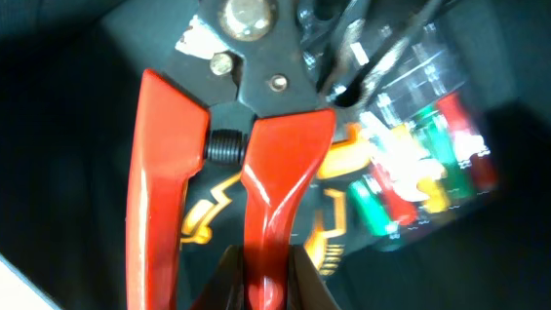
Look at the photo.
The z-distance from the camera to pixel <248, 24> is 7.3 centimetres.
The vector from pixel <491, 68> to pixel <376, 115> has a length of 5.6 centimetres.
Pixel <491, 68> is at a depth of 14.6 centimetres.
